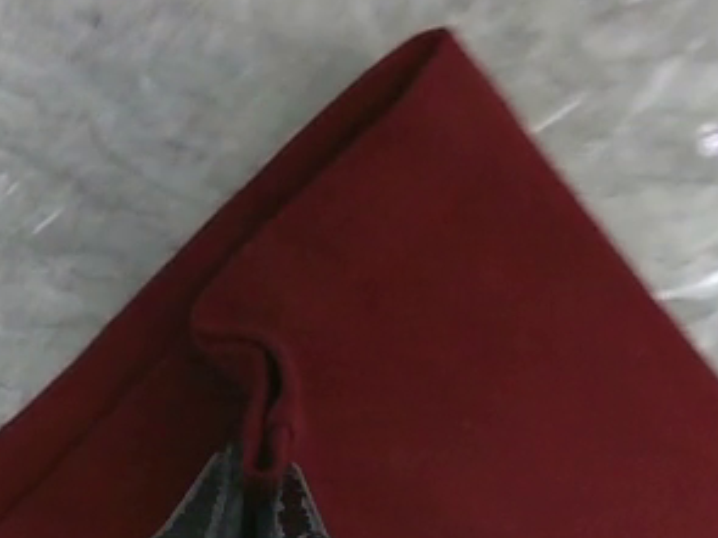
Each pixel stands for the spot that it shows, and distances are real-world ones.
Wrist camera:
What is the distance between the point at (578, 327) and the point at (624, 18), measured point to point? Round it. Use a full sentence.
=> The point at (578, 327) and the point at (624, 18) are 0.06 metres apart.
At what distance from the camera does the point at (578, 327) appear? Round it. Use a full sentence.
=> In camera coordinates, the point at (578, 327) has a depth of 0.21 metres.
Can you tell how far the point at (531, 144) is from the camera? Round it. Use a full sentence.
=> Looking through the camera, the point at (531, 144) is about 0.19 metres away.
